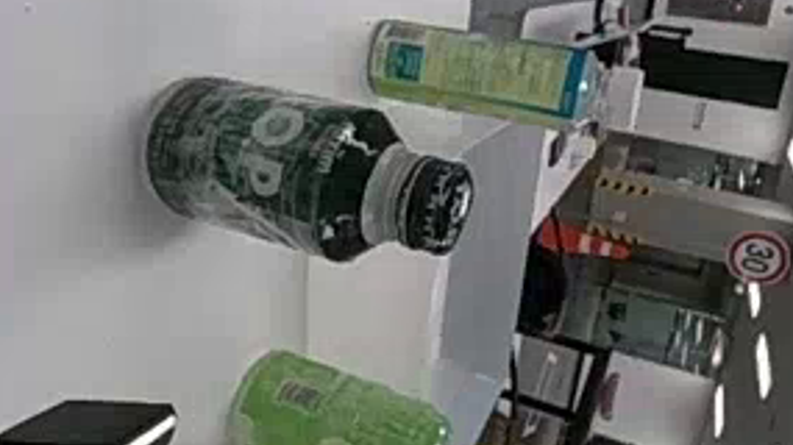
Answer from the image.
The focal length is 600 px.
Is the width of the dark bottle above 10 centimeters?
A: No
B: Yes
A
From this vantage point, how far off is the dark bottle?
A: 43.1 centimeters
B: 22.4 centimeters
B
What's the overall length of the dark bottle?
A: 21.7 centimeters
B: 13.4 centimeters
B
